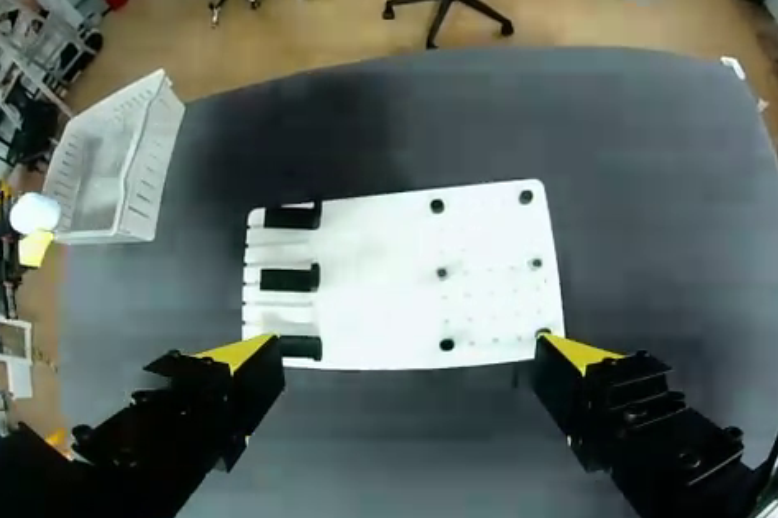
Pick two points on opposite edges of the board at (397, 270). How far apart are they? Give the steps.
Real span: about 15.8 cm
Edge pixels: (390, 194), (408, 369)
Apparent span = sqrt((408 - 390)^2 + (369 - 194)^2) = 176 px
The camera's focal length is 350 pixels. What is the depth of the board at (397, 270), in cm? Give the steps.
Distance = focal length * real span / apparent span = 350 * 15.8 / 176 = 31.4 cm
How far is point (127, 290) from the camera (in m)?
0.345
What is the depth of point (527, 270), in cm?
28.6
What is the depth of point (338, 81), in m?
0.390
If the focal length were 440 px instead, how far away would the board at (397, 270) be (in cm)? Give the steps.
Distance = focal length * real span / apparent span = 440 * 15.8 / 176 = 39.5 cm
